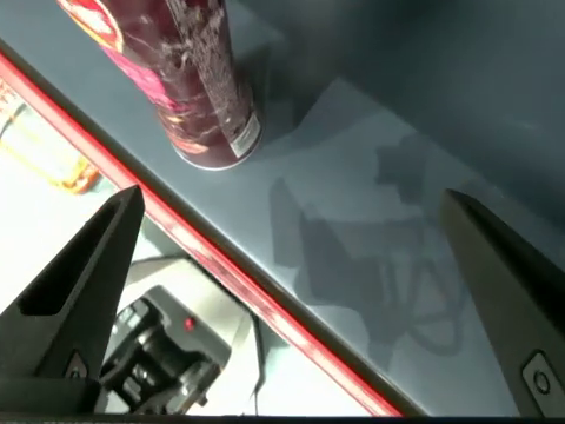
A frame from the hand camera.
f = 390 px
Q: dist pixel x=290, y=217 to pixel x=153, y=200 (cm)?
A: 9.7 centimetres
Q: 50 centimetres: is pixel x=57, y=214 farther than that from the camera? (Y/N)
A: Y
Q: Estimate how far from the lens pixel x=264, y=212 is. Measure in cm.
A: 26.5 centimetres
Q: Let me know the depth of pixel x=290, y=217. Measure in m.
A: 0.263 metres
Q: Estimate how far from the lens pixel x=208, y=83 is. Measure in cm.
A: 14.3 centimetres
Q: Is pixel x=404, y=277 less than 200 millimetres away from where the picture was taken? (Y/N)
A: N
